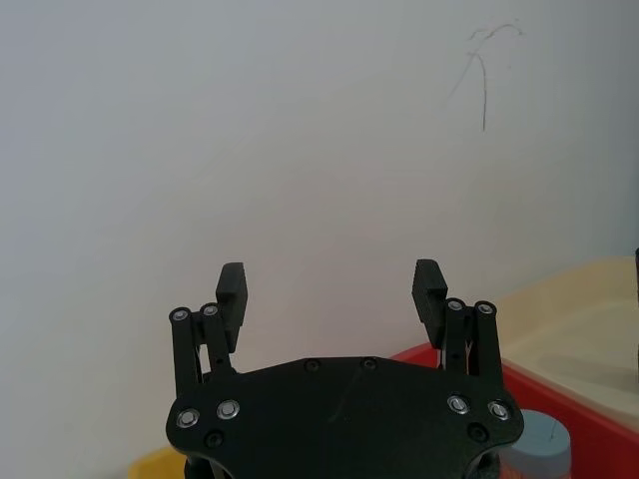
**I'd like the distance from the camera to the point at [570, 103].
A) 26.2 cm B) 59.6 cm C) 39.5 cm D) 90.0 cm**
B

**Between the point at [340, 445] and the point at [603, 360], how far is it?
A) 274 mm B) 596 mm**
B

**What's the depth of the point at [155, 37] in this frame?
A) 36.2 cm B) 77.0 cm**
A

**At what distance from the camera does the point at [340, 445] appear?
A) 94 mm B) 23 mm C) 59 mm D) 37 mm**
A

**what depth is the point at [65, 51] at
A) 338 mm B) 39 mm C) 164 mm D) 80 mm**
A

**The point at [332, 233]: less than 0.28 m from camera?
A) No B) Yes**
A

